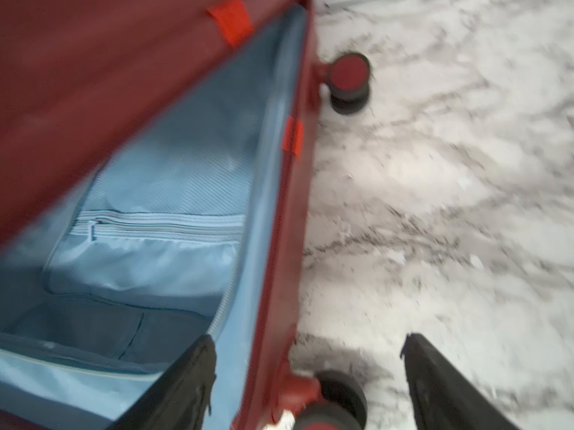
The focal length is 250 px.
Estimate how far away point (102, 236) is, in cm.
26.8
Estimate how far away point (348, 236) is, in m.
0.278
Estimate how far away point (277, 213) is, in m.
0.155
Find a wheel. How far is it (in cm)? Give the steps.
Position in the image: (324, 418)
Edge pixels: (296, 418), (354, 418)
Apparent span = 354 - 296 = 58 px
Actual span ≈ 4.3 cm
Depth = focal length · actual span / apparent span = 250 · 4.3 / 58 = 18.5 cm
